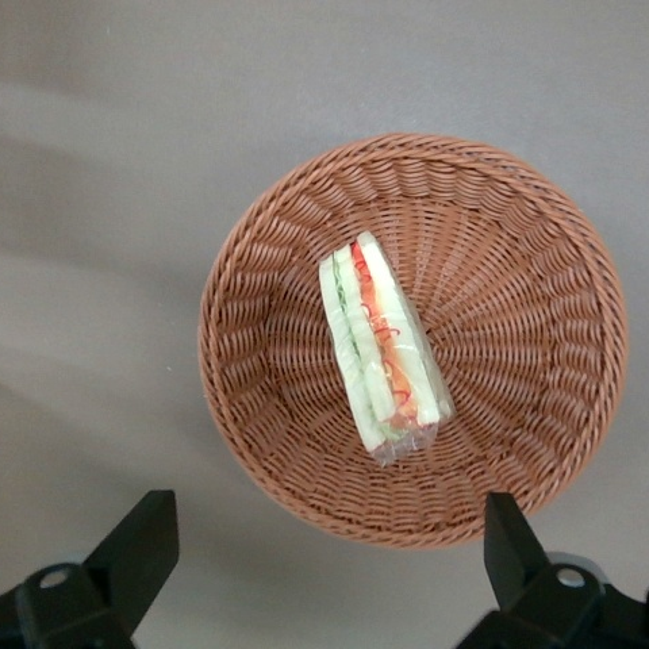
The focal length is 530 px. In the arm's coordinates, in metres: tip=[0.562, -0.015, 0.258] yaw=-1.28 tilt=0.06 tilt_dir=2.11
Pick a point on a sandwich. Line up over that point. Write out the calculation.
Sandwich: at (380, 344)
Where the gripper would land: (365, 378)
Gap right in the image ~ 0.008 m
Gap up in the image ~ 0.017 m
Image right, in the arm's axes = (cos(yaw), sin(yaw)) = (cos(-1.28), sin(-1.28)) = (0.287, -0.958)
Image up, in the arm's axes = (-sin(yaw), cos(yaw)) = (0.958, 0.287)
Move = gap right * image right + gap up * image up = 0.008 * (0.287, -0.958) + 0.017 * (0.958, 0.287) = (0.019, -0.003) m
New position = tip + move = (0.562, -0.015) + (0.019, -0.003) = (0.581, -0.018) m
Length of the move = sqrt(0.019**2 + (-0.003)**2) = 0.019 m
Already lined up (within 0.02 m)? 0.019 < 0.02, so yes
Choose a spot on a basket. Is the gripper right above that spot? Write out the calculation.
Basket: at (533, 269)
Where the gripper would land: (365, 378)
Gap right in the image ~ 0.118 m
Gap up in the image ~ 0.056 m
Image right, in the arm's axes = (cos(yaw), sin(yaw)) = (cos(-1.28), sin(-1.28)) = (0.287, -0.958)
Image up, in the arm's axes = (-sin(yaw), cos(yaw)) = (0.958, 0.287)
Move = gap right * image right + gap up * image up = 0.118 * (0.287, -0.958) + 0.056 * (0.958, 0.287) = (0.088, -0.097) m
New position = tip + move = (0.562, -0.015) + (0.088, -0.097) = (0.650, -0.112) m
Length of the move = sqrt(0.088**2 + (-0.097)**2) = 0.131 m
Lined up (within 0.02 m)? 0.131 >= 0.02, so no
